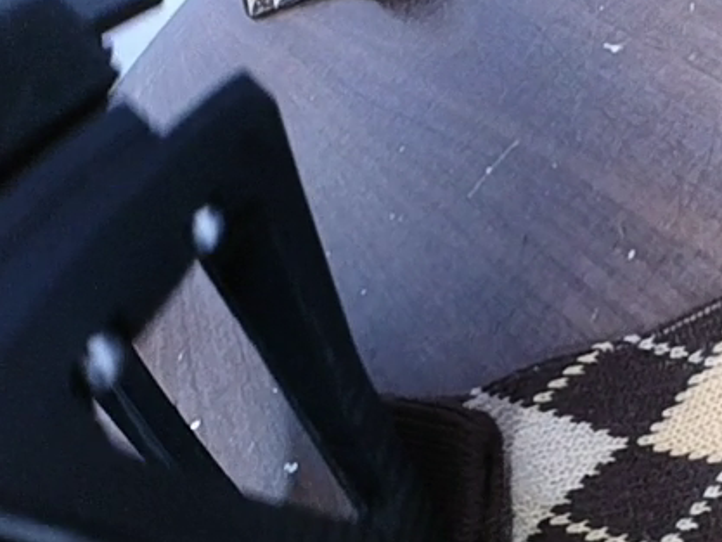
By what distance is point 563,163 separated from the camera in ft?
0.409

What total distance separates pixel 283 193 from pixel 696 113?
0.287 feet

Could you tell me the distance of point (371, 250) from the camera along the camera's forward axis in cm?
15.5

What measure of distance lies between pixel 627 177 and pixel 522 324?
38mm

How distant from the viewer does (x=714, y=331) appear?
0.258 feet

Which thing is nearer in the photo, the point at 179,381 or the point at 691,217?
the point at 691,217

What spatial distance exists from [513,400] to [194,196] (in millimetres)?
65

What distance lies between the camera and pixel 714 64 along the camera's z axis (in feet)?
0.354

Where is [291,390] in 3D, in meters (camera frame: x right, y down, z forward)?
(-0.010, 0.017, 0.085)

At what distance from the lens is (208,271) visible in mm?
83

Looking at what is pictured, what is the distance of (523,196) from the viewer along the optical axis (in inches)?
5.05

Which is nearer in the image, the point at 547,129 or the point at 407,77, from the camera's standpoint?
the point at 547,129

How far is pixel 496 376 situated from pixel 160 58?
1.438 ft

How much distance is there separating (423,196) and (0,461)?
12.4 centimetres

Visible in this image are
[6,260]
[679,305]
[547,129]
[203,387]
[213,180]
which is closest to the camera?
[6,260]

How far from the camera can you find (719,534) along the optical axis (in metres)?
0.065

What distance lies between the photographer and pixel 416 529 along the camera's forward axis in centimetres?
8.9

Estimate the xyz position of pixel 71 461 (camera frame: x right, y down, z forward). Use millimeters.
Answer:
(-27, 17, 47)

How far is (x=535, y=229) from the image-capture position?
0.122m

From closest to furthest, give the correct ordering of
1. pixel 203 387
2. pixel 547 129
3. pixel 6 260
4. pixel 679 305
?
1. pixel 6 260
2. pixel 679 305
3. pixel 547 129
4. pixel 203 387

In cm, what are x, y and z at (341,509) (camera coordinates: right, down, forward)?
(-0.5, 5.3, 12.3)

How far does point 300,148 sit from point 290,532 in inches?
6.23

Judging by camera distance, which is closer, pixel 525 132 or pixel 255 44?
pixel 525 132
